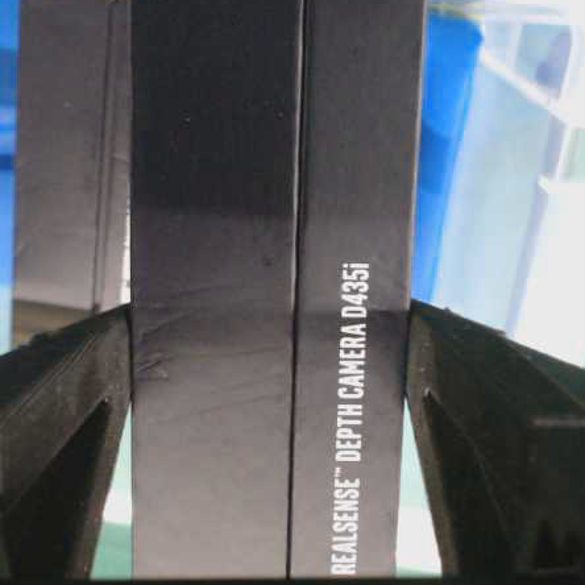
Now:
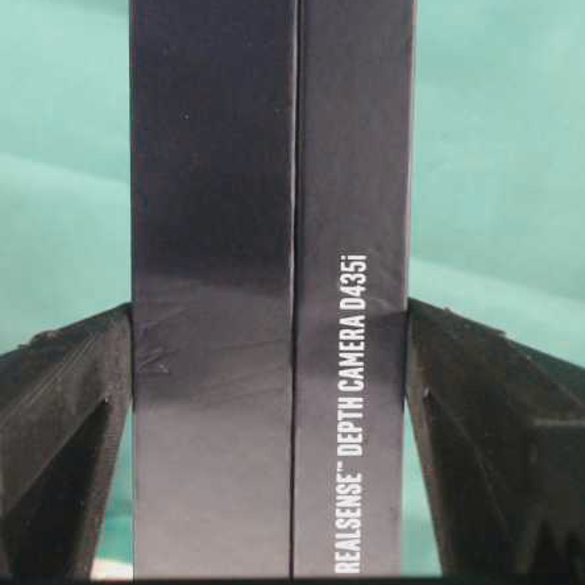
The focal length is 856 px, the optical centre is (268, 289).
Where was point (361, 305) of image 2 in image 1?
moved
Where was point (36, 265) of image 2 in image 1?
out of view
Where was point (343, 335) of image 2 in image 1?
moved
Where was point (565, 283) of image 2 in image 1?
out of view
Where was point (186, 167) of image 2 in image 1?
moved
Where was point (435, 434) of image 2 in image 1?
on the gripper
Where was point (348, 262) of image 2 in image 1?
moved
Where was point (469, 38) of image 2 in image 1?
hidden
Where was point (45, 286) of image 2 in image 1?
out of view
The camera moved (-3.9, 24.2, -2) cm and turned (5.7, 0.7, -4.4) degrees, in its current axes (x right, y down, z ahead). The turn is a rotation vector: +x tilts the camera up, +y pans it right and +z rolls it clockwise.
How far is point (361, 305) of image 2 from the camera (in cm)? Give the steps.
Match in image 1: it moved, so can't triangulate
Estimated depth ≈ 14.4 cm
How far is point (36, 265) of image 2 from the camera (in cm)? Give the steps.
Match in image 1: out of view, so can't triangulate
Estimated depth ≈ 50.2 cm
